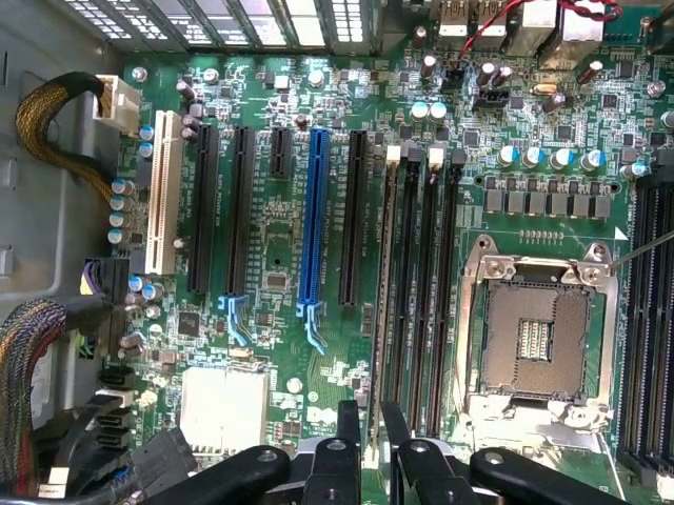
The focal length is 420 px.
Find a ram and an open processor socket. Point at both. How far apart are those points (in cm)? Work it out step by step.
Ram: at (380, 317), depth ~ 21.6 cm
Open processor socket: at (532, 332), depth ~ 21.1 cm
Gap in the image plane ~ 7.8 cm
Depth gap = 21.6 - 21.1 = 0.5 cm
Distance = sqrt(gap in the image plane**2 + depth gap**2) = sqrt(7.8**2 + 0.5**2) = 7.8 cm
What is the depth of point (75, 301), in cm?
16.7
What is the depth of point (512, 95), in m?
0.213
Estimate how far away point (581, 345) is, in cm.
20.7
